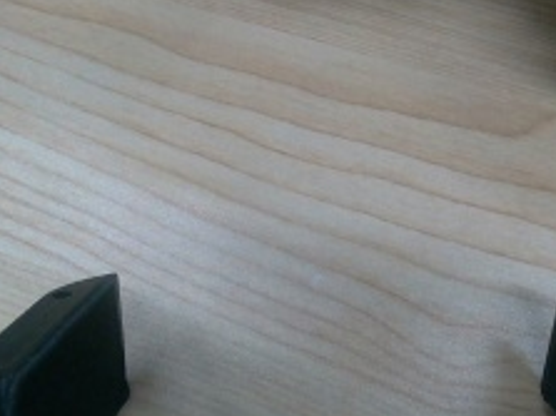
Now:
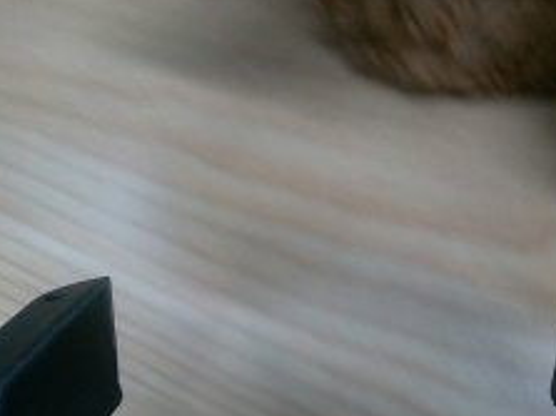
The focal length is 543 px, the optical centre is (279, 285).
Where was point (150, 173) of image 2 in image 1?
[99, 57]
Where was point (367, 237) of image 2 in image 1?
[338, 121]
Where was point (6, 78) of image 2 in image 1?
out of view
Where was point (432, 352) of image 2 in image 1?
[408, 235]
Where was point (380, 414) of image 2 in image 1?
[350, 299]
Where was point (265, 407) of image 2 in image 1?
[221, 292]
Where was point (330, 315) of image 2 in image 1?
[296, 198]
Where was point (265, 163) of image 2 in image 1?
[227, 48]
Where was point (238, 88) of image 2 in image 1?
out of view
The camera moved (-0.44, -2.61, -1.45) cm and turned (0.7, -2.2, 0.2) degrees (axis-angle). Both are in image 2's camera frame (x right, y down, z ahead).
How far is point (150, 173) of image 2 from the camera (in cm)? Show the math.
In image 1: (99, 57)
Lens distortion: small
Corrected for the turn = (99, 57) rotated by (-0.7, 2.2, -0.2) degrees = (122, 68)
Shift in y = 68 - 173 = -105 px
Pixels from centre = 68 - 285 = -217 px
Depth = (focal length * move down - pixels from centre * move ahead) / shift = (543 * (-2.61) - (-217) * (-1.45)) / (-105) = (-1417.23 - 314.65) / (-105) = -1731.88 / (-105) = 16.5 cm
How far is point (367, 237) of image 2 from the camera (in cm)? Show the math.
In image 1: (338, 121)
Lens distortion: small
Corrected for the turn = (338, 121) rotated by (-0.7, 2.2, -0.2) degrees = (358, 127)
Shift in y = 127 - 237 = -110 px
Pixels from centre = 127 - 285 = -158 px
Depth = (focal length * move down - pixels from centre * move ahead) / shift = (543 * (-2.61) - (-158) * (-1.45)) / (-110) = (-1417.23 - 229.1) / (-110) = -1646.33 / (-110) = 15.0 cm
